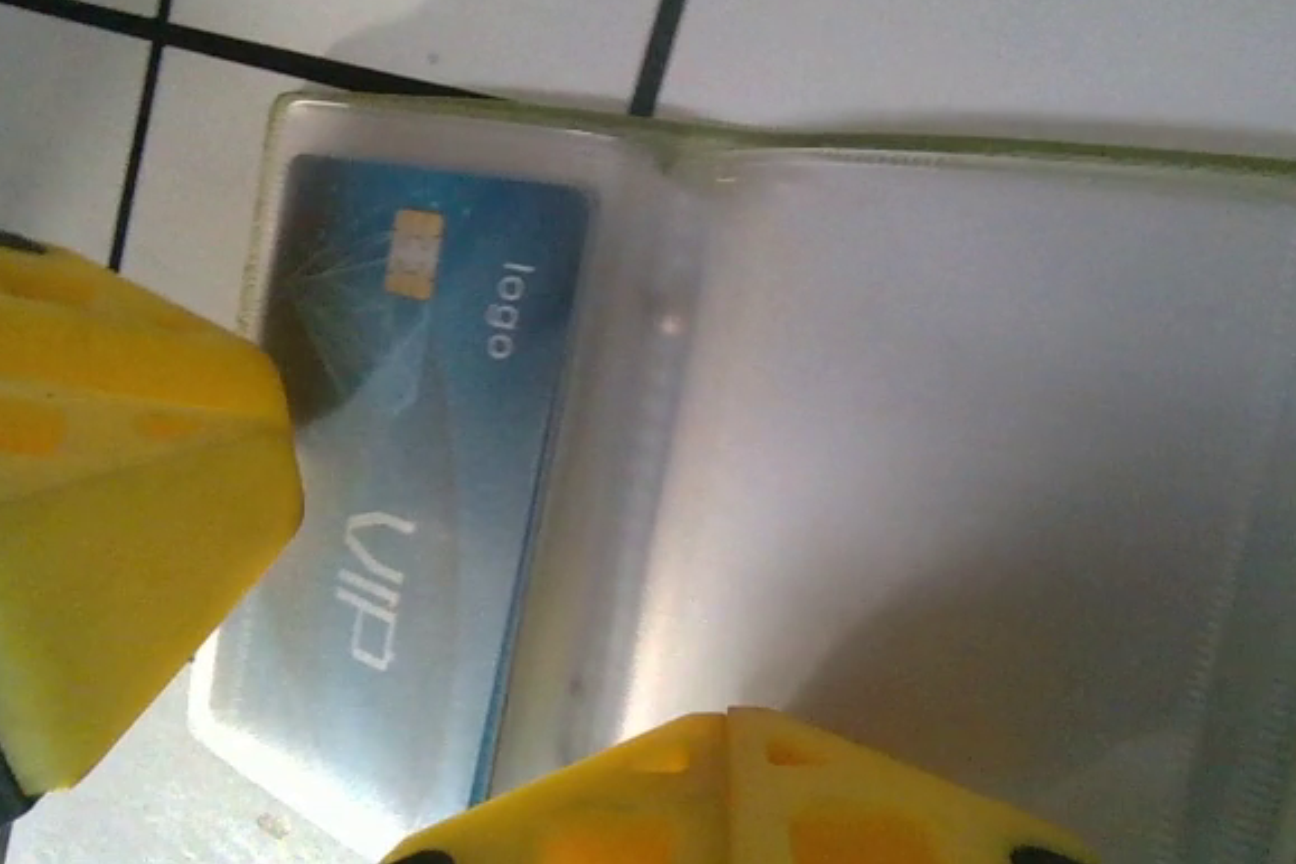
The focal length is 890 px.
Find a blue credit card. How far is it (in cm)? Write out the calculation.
Location: (421, 285)
Opposite edges: (326, 803), (445, 172)
Apparent size = √((445 - 326)² + (803 - 172)²) = 642 px
Physical size ≈ 8.8 cm
Depth = focal length × physical size / apparent size = 890 × 8.8 / 642 = 12.2 cm
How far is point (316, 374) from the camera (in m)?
0.12
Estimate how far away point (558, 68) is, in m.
0.12
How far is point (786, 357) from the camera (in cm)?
9.8
